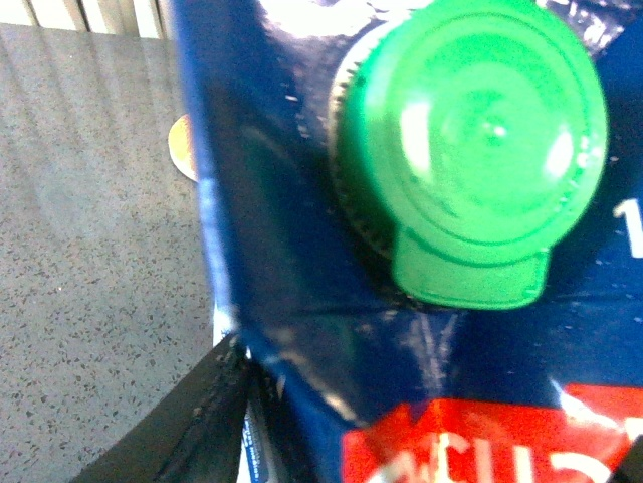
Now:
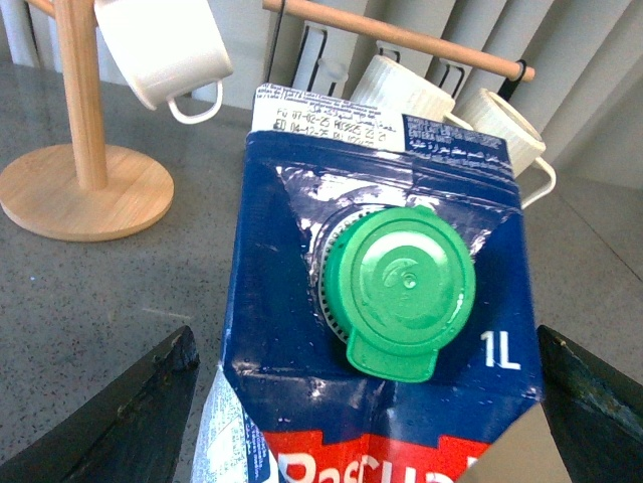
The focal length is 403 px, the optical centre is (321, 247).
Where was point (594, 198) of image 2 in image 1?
out of view
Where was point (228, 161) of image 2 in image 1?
hidden
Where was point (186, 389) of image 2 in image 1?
on the gripper
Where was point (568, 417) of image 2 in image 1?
on the gripper
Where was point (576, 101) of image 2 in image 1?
out of view
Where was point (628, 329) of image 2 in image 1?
out of view
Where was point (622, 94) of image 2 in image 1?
out of view
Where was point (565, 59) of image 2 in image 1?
out of view
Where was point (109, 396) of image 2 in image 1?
on the gripper
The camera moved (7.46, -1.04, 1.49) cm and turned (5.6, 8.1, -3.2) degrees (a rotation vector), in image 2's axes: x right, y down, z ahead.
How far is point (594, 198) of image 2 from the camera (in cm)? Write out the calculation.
Same point in image 1: out of view, so can't triangulate
Depth ≈ 67.7 cm
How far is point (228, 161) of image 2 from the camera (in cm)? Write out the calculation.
Same point in image 1: hidden, so can't triangulate
Depth ≈ 44.2 cm
